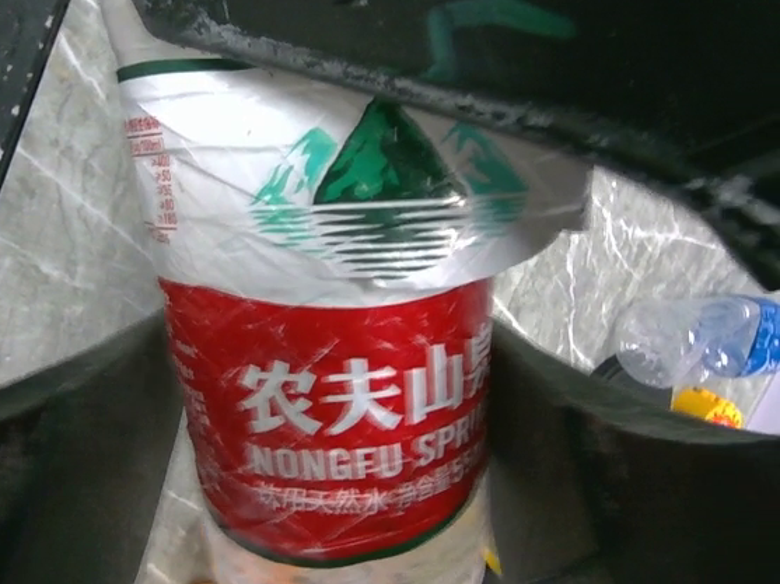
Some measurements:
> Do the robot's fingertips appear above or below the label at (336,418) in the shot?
In the shot, the robot's fingertips are above the label at (336,418).
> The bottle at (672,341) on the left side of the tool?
no
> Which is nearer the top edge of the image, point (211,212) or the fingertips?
Point (211,212) is nearer the top of the image than the fingertips.
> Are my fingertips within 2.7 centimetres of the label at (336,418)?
no
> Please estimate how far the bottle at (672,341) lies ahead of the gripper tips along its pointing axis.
14.9 centimetres in the pointing direction.
